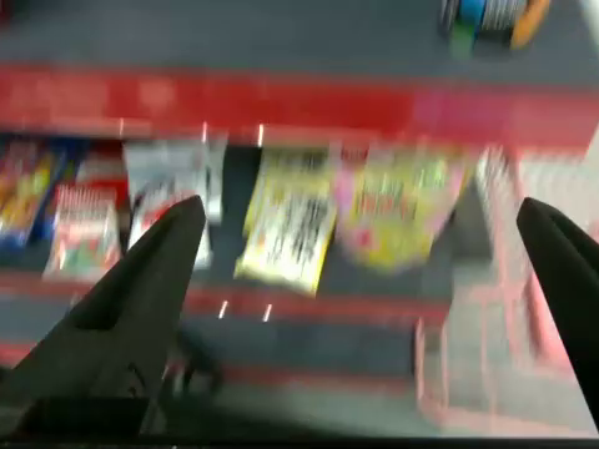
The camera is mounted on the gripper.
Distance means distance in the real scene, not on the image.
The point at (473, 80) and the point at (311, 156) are 18.8 inches apart.
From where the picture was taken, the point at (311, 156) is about 28.1 inches away.
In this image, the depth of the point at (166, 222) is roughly 4.3 inches.
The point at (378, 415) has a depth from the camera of 37.4 inches.
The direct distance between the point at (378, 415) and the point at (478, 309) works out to 14.0 inches.
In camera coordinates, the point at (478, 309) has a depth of 39.8 inches.
